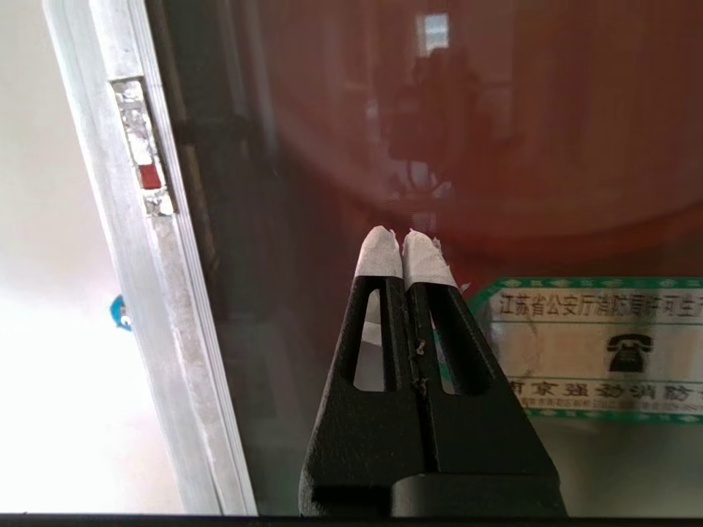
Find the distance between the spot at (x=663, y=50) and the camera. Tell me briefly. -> Roughly 0.215 m.
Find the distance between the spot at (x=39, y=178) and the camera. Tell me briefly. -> Roughly 0.584 m.
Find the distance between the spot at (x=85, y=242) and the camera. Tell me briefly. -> Roughly 0.607 m.
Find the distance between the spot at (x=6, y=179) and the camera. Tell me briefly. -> Roughly 0.593 m.
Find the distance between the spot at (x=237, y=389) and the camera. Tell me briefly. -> Roughly 0.375 m.
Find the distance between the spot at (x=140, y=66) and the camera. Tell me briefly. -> Roughly 0.288 m.
